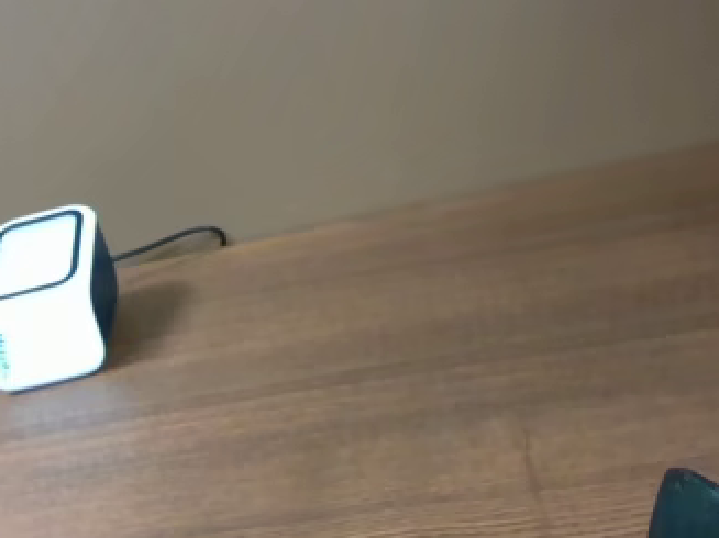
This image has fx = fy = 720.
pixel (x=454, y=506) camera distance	13.1 inches
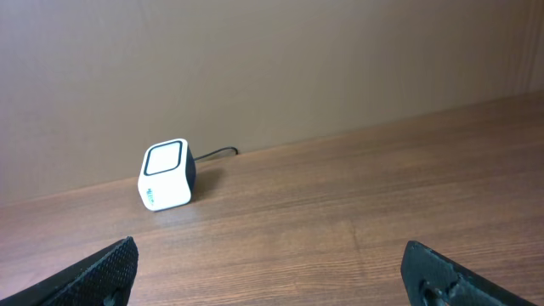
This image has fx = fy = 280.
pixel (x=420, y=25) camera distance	20.4 inches
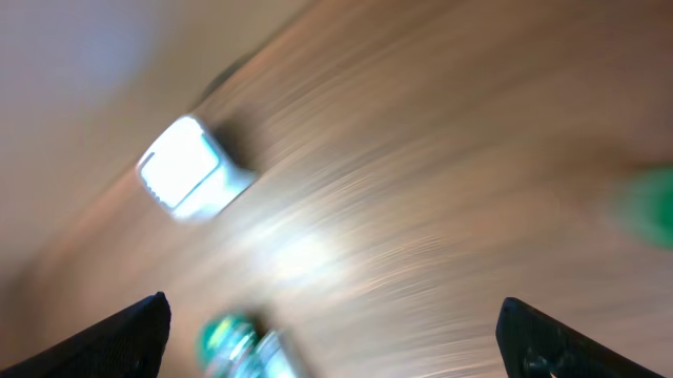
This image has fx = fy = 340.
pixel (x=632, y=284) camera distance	12.9 inches
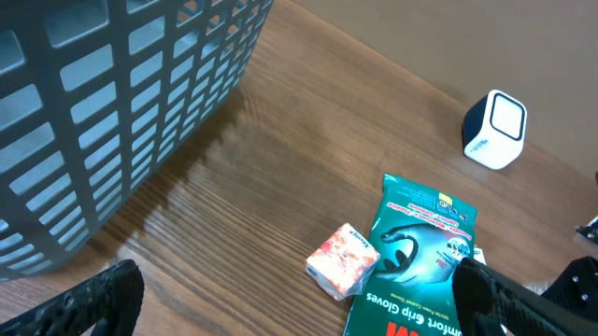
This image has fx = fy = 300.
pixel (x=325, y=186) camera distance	16.3 inches
